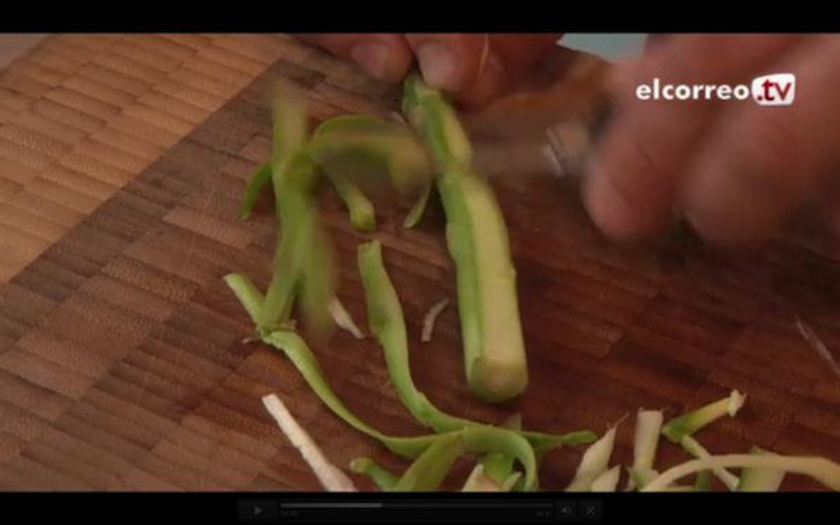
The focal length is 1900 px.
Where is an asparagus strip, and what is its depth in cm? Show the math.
Location: (473, 252)
Opposite edges: (417, 75), (510, 396)
Size in the image = sqrt((510 - 417)^2 + (396 - 75)^2) = 334 px
Physical size ≈ 10.5 cm
Depth = focal length * physical size / size in the image = 1900 * 10.5 / 334 = 59.7 cm
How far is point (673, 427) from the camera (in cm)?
56.9
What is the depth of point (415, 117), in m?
0.631
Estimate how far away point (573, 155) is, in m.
0.598
